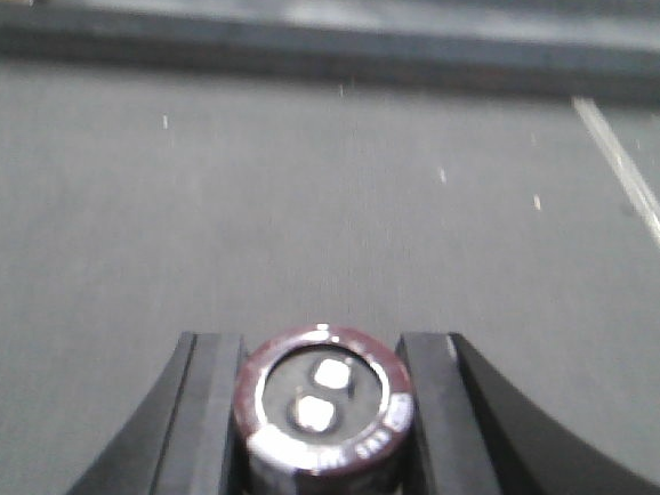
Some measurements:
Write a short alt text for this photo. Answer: A glossy, dark maroon round object sits between two dark gripper fingers above a plain gray surface.
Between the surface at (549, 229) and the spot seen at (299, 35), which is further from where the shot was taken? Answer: the spot seen at (299, 35)
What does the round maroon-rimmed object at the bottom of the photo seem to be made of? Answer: It seems to be made of a smooth, glossy material, such as glazed ceramic or shiny plastic.
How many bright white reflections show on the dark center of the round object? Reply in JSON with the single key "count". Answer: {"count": 2}
